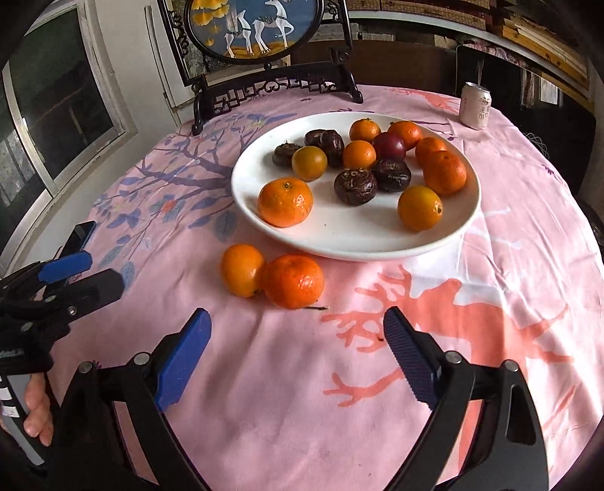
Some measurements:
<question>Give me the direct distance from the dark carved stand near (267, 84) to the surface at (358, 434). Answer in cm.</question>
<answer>61.1</answer>
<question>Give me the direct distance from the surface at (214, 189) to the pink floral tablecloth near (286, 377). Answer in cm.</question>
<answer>23.1</answer>
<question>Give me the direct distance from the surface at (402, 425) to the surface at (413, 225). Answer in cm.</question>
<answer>14.4</answer>
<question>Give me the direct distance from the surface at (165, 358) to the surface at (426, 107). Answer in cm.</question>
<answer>56.7</answer>
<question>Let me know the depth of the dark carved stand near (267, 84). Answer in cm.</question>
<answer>44.6</answer>
